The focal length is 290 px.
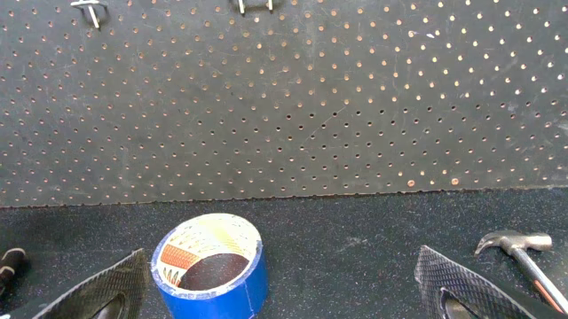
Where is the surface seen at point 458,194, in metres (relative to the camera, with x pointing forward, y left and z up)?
(0.350, -0.213, -0.039)

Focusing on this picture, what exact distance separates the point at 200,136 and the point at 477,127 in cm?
31.7

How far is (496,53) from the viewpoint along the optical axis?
0.287 metres

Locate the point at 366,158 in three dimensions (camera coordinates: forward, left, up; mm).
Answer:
(346, -99, 5)

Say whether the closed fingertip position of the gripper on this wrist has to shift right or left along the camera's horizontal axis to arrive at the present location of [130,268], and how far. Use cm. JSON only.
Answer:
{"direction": "left", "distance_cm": 4.5}

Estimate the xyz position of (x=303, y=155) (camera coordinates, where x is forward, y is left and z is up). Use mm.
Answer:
(351, -25, 8)

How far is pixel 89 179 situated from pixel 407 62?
417mm

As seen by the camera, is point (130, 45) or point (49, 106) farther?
point (49, 106)

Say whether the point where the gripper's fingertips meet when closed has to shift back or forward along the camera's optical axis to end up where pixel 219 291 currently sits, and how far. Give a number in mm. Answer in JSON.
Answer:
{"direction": "forward", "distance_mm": 118}

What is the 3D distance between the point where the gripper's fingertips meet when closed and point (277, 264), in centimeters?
20.0

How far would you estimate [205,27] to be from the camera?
0.978ft

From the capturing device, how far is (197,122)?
1.129 ft

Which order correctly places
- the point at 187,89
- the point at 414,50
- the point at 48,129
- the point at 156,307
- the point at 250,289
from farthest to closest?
the point at 48,129 → the point at 187,89 → the point at 414,50 → the point at 156,307 → the point at 250,289

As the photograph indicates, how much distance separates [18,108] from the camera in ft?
1.144

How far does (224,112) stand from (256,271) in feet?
0.602

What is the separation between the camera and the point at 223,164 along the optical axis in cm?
36.4

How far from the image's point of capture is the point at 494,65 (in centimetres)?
29.2

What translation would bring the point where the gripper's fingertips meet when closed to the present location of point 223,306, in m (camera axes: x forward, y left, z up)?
(0.121, 0.045, -0.079)

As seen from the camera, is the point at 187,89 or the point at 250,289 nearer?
the point at 250,289

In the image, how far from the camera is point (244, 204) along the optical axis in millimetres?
377

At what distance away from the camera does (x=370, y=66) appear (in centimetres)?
30.2

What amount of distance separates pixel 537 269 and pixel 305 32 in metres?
0.299

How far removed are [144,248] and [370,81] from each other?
1.009 feet

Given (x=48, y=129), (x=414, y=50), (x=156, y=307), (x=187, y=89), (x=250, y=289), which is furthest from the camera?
(x=48, y=129)

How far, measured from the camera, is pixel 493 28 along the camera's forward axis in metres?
0.277

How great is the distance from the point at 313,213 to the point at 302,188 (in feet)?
0.123

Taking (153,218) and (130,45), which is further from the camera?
(153,218)
